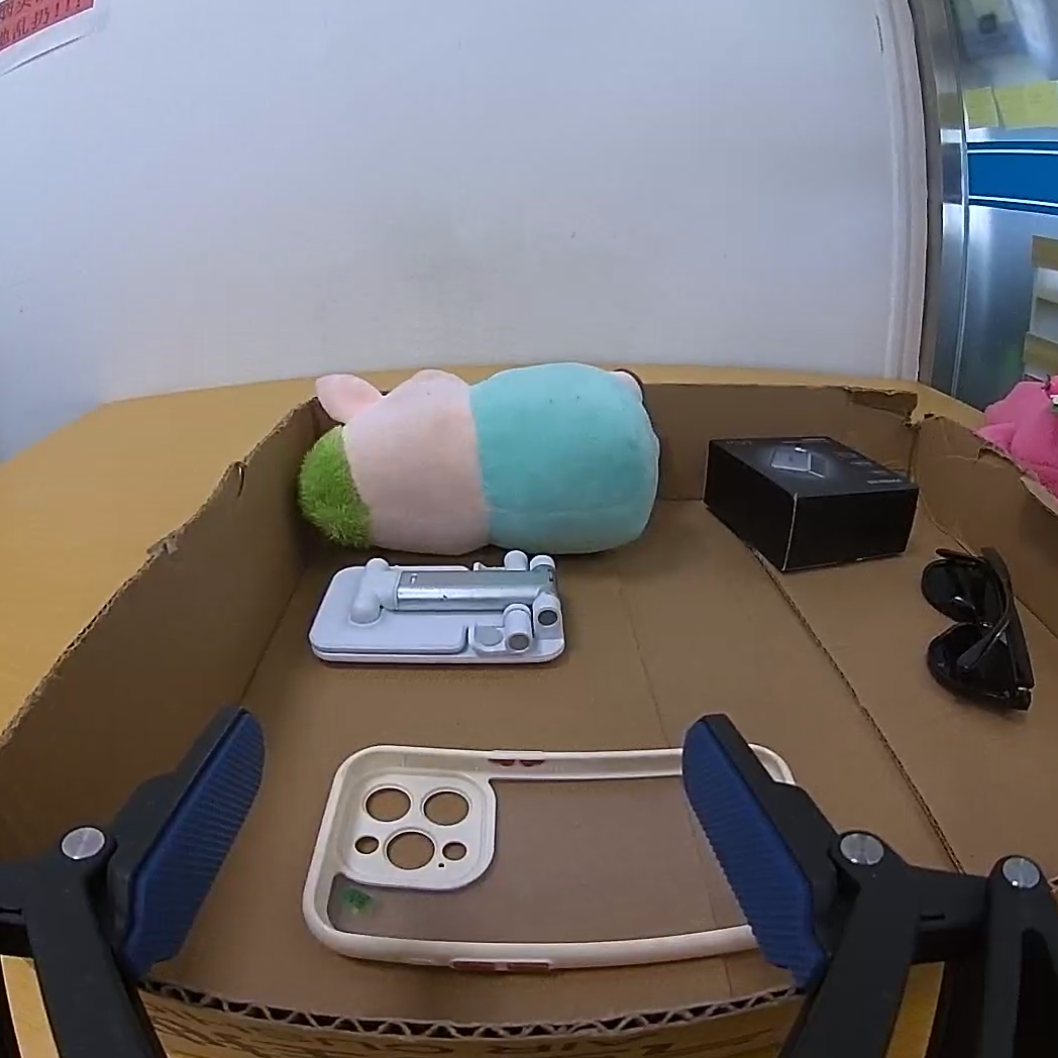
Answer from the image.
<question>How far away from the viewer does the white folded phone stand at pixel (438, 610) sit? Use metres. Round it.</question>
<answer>around 0.26 metres</answer>
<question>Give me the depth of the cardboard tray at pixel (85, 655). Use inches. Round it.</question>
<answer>around 5 inches</answer>
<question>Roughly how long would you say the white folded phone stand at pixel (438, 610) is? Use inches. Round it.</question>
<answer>around 4 inches</answer>
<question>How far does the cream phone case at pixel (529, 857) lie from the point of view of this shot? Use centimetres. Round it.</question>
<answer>around 17 centimetres</answer>
